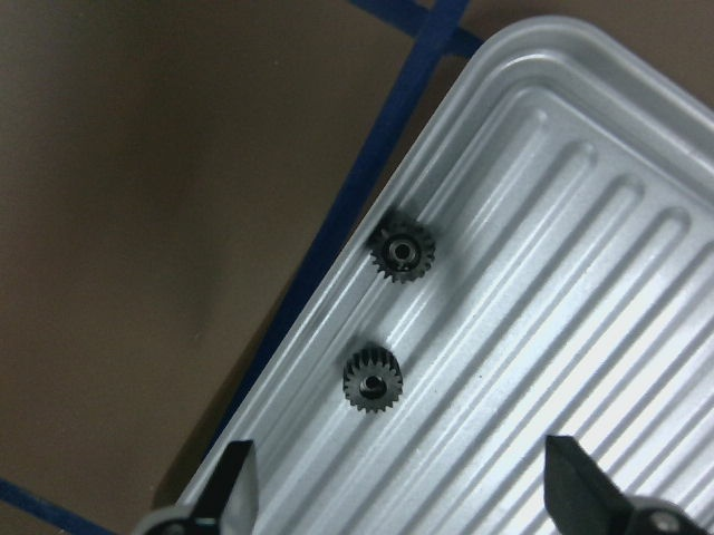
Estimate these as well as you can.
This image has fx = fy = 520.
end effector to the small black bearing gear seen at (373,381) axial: 3.1 centimetres
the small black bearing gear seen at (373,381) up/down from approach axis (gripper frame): 1.3 centimetres up
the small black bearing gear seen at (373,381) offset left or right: 0.7 centimetres left
